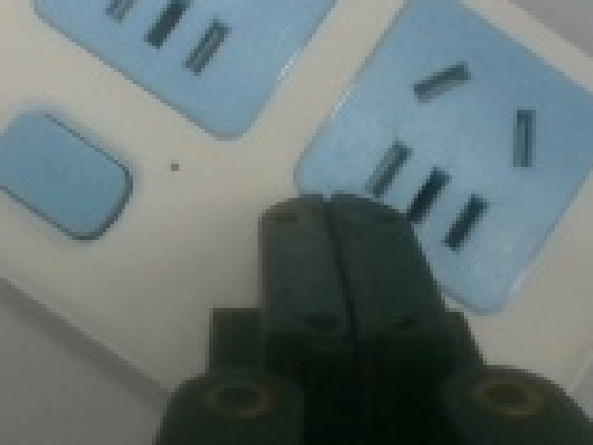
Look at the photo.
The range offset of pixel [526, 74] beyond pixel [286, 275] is 3 cm.
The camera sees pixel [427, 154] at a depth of 11 cm.
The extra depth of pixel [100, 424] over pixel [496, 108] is 2 cm.
